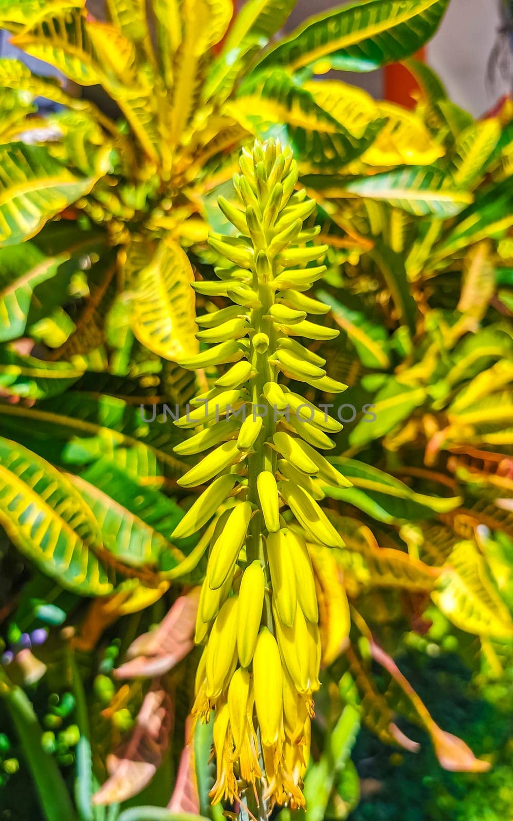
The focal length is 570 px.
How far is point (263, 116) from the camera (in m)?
0.289
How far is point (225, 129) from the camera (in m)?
0.319
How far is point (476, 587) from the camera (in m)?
0.316
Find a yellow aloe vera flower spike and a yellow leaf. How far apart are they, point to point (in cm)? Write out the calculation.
Yellow aloe vera flower spike: pixel (262, 489), depth ≈ 18.9 cm
Yellow leaf: pixel (366, 111), depth ≈ 31.2 cm
Gap across the image ≈ 20.0 cm
Depth gap = 31.2 − 18.9 = 12.3 cm
Distance = √(gap across the image² + depth gap²) = √(20.0² + 12.3²) = 23.5 cm
